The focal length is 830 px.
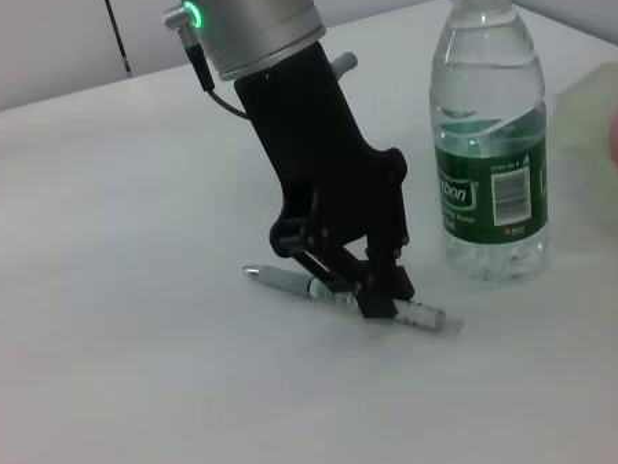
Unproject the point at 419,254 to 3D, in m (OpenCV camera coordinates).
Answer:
(0.068, 0.014, 0.509)

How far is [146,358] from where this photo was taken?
46.8 cm

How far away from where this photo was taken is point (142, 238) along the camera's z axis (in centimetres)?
58.4

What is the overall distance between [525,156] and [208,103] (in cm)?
42.5

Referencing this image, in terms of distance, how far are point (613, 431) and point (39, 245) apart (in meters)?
0.407

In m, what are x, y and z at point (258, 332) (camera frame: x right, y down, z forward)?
(-0.028, 0.056, 0.470)

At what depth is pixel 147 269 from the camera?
54.9cm

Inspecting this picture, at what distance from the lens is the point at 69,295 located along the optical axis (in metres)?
0.536

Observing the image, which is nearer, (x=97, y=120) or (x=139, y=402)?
(x=139, y=402)

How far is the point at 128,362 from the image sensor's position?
46.7 centimetres

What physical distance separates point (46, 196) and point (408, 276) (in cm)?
34.7

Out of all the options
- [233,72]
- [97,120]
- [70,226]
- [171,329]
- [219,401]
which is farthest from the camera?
[97,120]

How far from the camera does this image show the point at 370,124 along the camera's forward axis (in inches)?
26.97

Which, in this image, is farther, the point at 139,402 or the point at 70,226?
the point at 70,226

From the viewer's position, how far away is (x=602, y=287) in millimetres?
452

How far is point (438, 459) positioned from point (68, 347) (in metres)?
0.231

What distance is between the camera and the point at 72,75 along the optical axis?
892mm

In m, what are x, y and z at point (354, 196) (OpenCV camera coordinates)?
(0.022, -0.017, 0.398)

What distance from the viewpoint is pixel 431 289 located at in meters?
0.476

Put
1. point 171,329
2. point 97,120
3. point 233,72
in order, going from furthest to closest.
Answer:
point 97,120
point 171,329
point 233,72

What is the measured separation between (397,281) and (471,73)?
11.3 centimetres

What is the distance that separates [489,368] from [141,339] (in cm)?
19.8

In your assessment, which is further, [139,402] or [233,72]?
[139,402]
